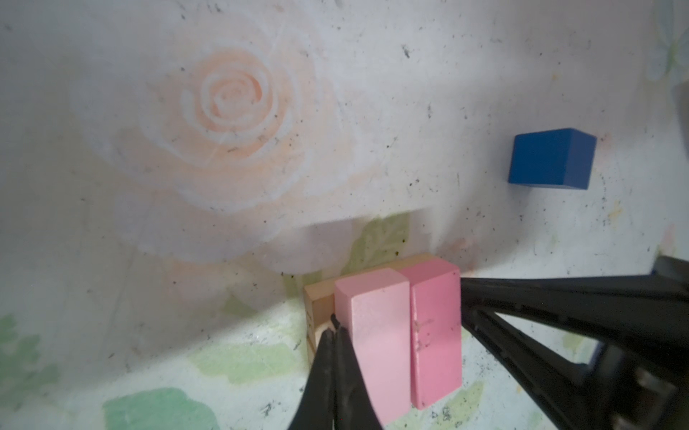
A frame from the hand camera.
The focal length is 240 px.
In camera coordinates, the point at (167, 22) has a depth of 8.5 centimeters.
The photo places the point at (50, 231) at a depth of 8.0 centimeters.
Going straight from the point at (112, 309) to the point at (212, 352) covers 4.0 centimeters.
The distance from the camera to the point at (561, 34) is 16.6 centimeters.
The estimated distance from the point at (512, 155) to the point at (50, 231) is 23.0 centimeters.
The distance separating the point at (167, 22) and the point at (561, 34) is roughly 23.5 centimeters.
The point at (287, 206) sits 10.8 centimeters from the camera.
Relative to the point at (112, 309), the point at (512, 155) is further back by 7.2 centimeters.
